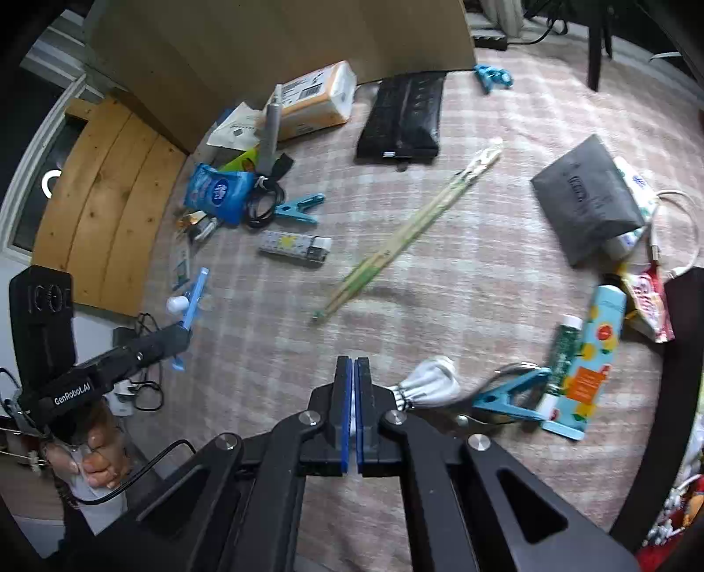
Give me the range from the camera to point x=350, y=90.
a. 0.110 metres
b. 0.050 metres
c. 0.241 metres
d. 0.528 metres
c
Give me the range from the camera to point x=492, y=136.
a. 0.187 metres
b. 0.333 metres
a
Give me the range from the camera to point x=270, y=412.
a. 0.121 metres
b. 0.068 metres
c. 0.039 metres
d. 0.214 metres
d
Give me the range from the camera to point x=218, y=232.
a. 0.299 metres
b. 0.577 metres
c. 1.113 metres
a
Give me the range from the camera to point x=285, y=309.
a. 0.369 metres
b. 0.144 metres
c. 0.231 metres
c
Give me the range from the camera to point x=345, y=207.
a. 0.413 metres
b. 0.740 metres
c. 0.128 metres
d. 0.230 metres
d
